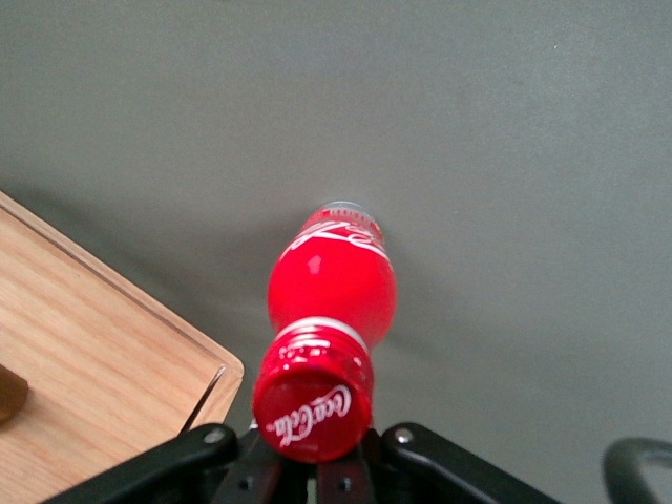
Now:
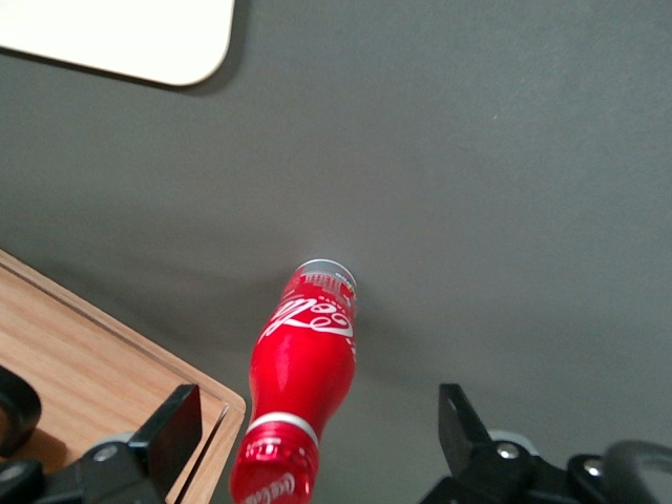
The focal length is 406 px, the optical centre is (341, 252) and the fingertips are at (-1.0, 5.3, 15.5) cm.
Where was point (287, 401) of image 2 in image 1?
[329, 306]
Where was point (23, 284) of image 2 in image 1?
out of view
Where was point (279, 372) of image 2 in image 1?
[313, 282]
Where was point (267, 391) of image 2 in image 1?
[298, 298]
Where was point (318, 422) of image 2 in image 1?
[368, 339]
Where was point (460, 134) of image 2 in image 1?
[513, 64]
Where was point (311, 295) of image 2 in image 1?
[341, 220]
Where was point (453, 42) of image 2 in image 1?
out of view
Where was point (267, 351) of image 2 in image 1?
[295, 262]
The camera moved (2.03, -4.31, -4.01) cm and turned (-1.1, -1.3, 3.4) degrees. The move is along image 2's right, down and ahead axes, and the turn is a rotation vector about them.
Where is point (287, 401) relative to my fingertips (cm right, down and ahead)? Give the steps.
In image 1: (329, 306)
Lens distortion: small
Corrected for the turn = (329, 306) rotated by (1.1, 1.3, -3.4) degrees = (341, 298)
Disparity in y = 298 − 401 = -103 px
Pixels from centre = 298 − 252 = 46 px
Depth = (focal length × move down − pixels from centre × move ahead) / disparity = (406 × (-4.31) − 46 × (-4.01)) / (-103) = (-1749.86 − (-184.46)) / (-103) = -1565.4 / (-103) = 15.2 cm
Right of the camera = (x − centre x) × depth / focal length = (287 − 341) × 15.2 / 406 = -2.0 cm
Down from the camera = (y − centre y) × depth / focal length = (401 − 252) × 15.2 / 406 = 5.6 cm
From the fingertips = (right, down, depth) − fingertips = (-2.0, 5.6, 15.2) − (-1.0, 5.3, 15.5) = (-1.0, 0.3, -0.3) cm
Between the fingers? yes
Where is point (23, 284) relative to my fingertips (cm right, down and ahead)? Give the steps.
In image 1: out of view, so can't triangulate
Depth ≈ 28.4 cm
Right of the camera ≈ -22.5 cm
Down from the camera ≈ 2.2 cm
From the fingertips = (right, down, depth) − fingertips = (-22.5, 2.2, 28.4) − (-1.0, 5.3, 15.5) = (-21.5, -3.1, 12.9) cm
Between the fingers? no
